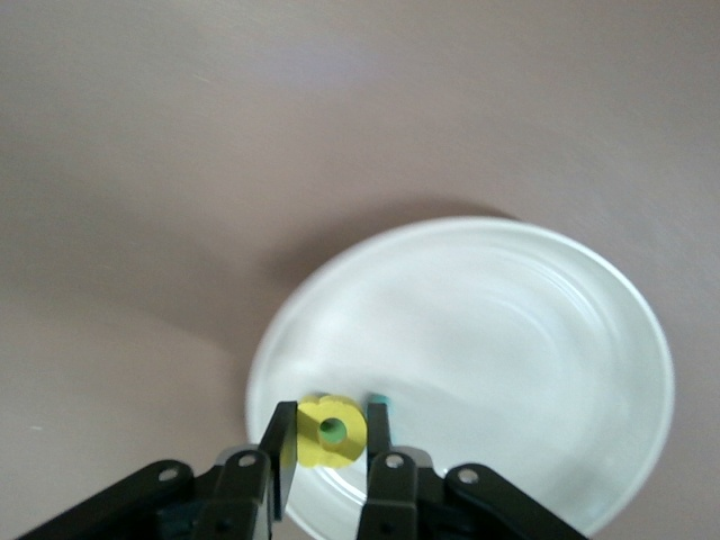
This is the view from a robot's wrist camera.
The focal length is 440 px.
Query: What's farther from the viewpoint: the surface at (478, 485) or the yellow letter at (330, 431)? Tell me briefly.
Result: The yellow letter at (330, 431) is further.
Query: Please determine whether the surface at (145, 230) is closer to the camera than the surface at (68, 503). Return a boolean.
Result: true
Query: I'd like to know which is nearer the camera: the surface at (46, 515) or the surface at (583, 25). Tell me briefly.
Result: Pretty sure it's the surface at (583, 25).
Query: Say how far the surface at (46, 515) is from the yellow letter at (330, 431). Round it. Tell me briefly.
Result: Roughly 22 cm.
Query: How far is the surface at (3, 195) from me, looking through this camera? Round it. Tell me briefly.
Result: Estimated at 20 cm.
